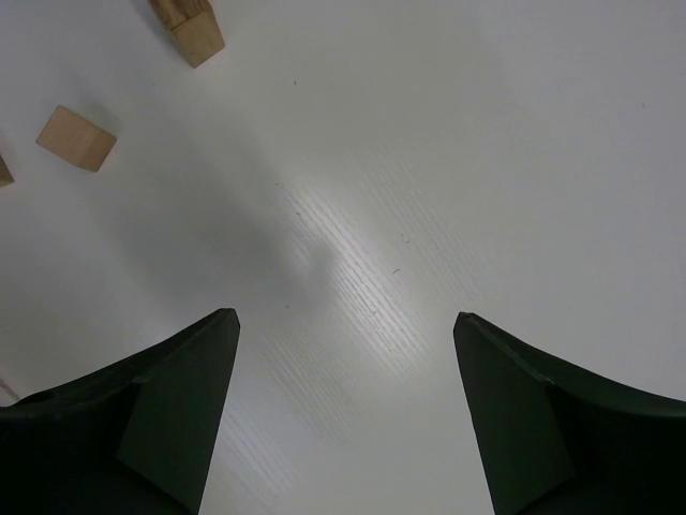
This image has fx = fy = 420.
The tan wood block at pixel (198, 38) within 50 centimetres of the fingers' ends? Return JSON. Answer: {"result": true}
